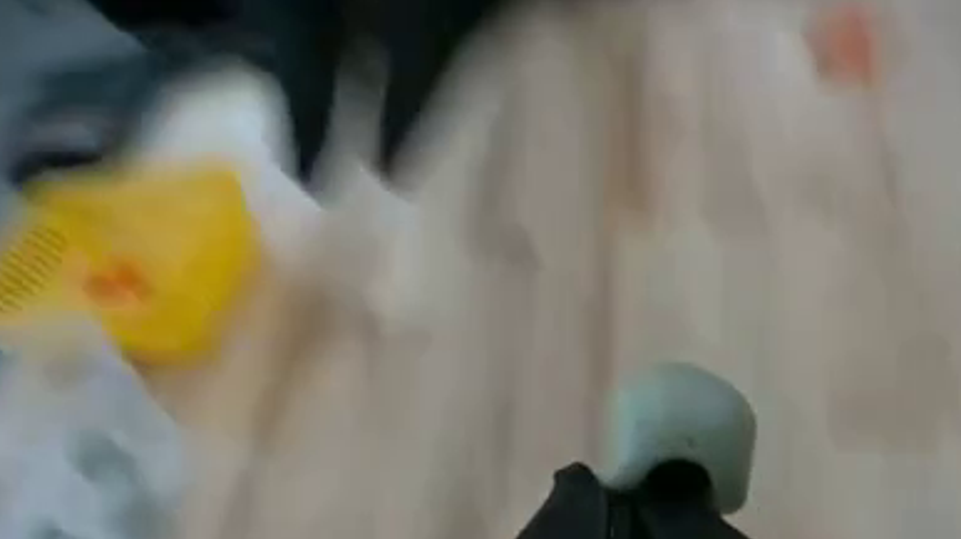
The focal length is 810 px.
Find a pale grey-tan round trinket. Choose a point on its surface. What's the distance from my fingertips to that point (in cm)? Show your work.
Where the fingertips would meet: at (620, 508), depth: about 11.0 cm
Pale grey-tan round trinket: at (684, 433), depth: about 10.2 cm
Ahead = object depth - fingertip depth = 10.2 - 11.0 = -0.8 cm
Right of the fingertips: about 0.7 cm
Down from the fingertips: about -1.1 cm
Total distance = sqrt(ahead^2 + right^2 + down^2) = sqrt((-0.8)^2 + 0.7^2 + (-1.1)^2) = 1.5 cm
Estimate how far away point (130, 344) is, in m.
0.425
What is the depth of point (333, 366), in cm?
40.9
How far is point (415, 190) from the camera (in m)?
0.492
